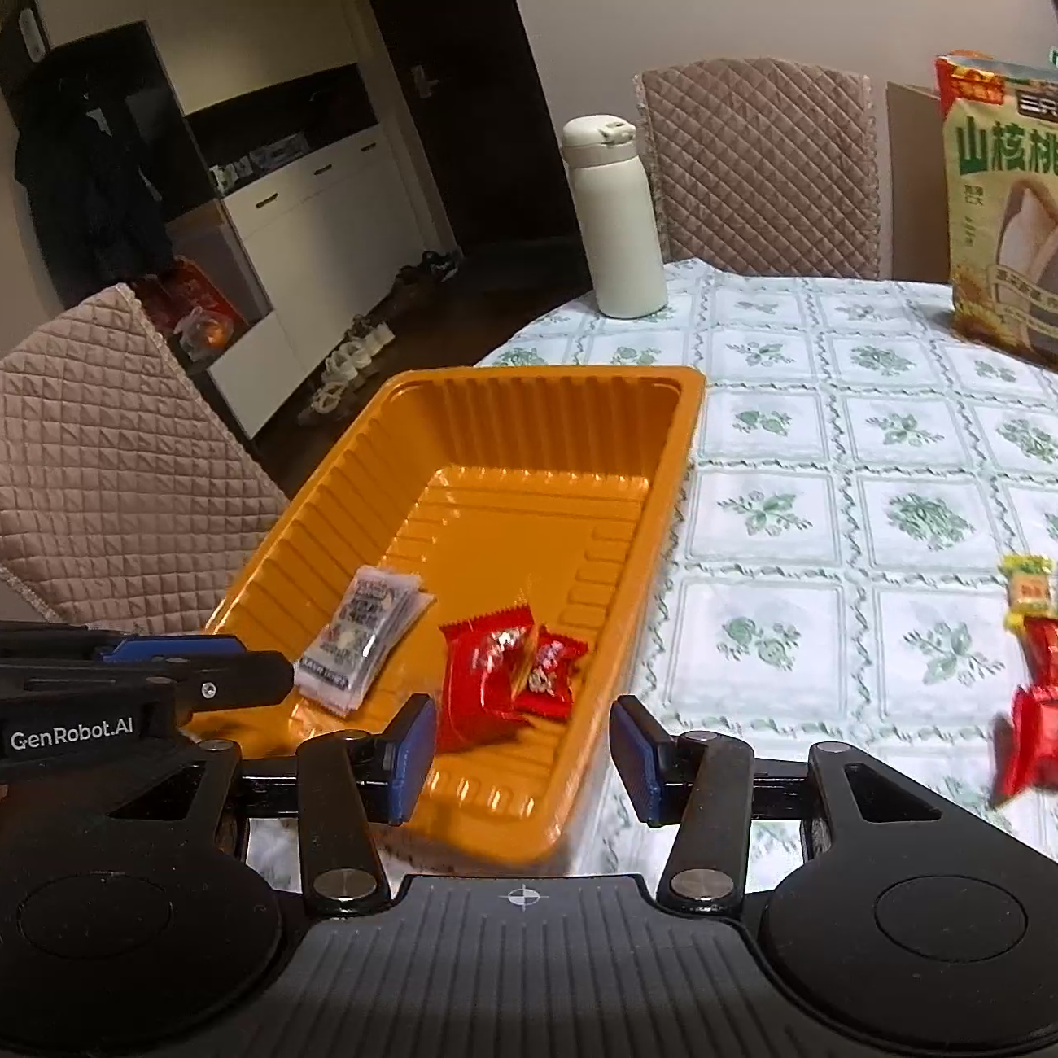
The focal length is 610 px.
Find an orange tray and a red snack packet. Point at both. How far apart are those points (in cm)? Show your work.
Orange tray: pixel (508, 487), depth ≈ 39.1 cm
Red snack packet: pixel (548, 696), depth ≈ 26.9 cm
Offset across the image ≈ 11.1 cm
Depth offset = 39.1 - 26.9 = 12.2 cm
Total distance = √(offset across the image² + depth offset²) = √(11.1² + 12.2²) = 16.5 cm
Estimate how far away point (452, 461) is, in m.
0.417
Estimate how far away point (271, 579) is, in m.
0.310
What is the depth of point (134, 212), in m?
1.470
